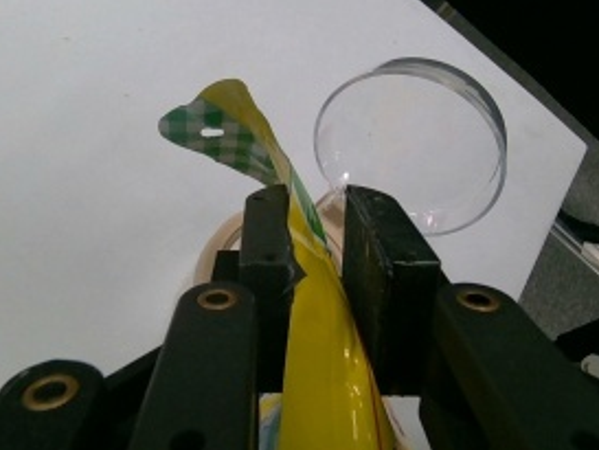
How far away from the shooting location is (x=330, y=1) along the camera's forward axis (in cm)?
42.2

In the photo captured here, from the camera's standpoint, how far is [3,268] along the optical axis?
0.848 ft

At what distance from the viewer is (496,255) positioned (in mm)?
389

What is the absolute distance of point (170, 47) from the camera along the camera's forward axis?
13.66 inches

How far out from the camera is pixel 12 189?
27.4 cm

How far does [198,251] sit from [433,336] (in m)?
0.241

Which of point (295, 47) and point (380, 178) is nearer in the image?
point (380, 178)

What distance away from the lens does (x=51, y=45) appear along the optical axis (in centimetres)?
31.4

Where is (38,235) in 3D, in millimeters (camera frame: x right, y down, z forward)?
(-154, 6, 271)

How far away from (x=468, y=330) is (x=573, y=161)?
0.460m

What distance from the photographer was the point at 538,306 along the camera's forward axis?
121.9 centimetres

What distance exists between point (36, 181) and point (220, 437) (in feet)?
0.922

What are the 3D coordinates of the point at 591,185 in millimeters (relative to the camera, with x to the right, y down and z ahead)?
(824, -113, 1395)

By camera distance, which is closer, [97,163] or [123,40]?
[97,163]

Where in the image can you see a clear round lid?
(411, 143)

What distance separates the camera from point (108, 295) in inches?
10.82

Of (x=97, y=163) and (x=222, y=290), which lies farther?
(x=97, y=163)

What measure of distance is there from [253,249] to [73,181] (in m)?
0.245
